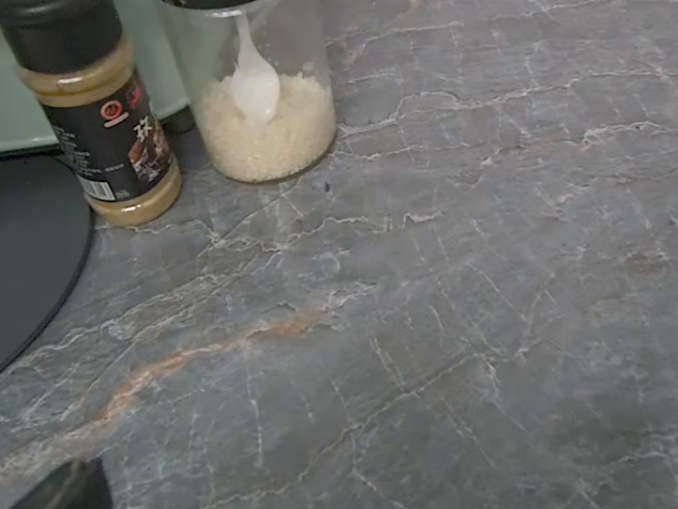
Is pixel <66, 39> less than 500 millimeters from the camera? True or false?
True.
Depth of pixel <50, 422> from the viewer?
238 millimeters.
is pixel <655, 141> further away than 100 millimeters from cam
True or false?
True.
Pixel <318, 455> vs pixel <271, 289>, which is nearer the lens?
Pixel <318, 455>.
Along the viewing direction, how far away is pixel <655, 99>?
292 millimeters.
